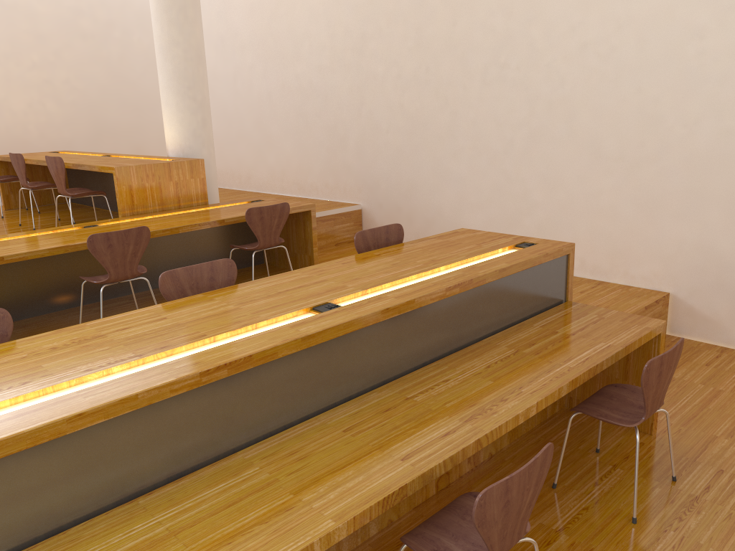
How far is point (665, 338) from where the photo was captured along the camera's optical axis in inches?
177

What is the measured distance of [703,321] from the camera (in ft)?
14.4

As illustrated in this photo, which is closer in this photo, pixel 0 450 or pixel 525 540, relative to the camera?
pixel 0 450

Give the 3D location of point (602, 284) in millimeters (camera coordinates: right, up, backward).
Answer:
(1765, -67, -4778)

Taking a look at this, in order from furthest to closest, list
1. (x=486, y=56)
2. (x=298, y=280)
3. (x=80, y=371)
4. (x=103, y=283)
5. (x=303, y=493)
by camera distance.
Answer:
(x=486, y=56) > (x=103, y=283) > (x=298, y=280) > (x=80, y=371) > (x=303, y=493)

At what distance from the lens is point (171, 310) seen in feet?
8.27

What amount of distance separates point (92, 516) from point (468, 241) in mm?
2401

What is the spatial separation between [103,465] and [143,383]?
24 cm

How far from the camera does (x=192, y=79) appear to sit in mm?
5567

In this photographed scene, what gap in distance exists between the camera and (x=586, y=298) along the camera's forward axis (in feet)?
14.6

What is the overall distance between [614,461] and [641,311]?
150 cm

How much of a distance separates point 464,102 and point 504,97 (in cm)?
41

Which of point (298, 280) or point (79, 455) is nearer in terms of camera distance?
point (79, 455)

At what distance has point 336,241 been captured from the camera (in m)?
6.46

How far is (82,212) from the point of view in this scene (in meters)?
6.82

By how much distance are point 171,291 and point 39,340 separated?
2.10 feet

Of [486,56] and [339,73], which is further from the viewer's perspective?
[339,73]

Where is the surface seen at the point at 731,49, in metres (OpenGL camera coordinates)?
(2.26, 1.40, -3.95)

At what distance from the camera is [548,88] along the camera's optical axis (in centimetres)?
488

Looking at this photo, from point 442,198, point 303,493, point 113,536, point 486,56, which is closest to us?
point 113,536

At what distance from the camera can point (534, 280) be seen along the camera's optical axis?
3213 mm

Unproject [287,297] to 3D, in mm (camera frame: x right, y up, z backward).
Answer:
(-331, -91, -2634)

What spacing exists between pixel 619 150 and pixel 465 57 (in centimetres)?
156
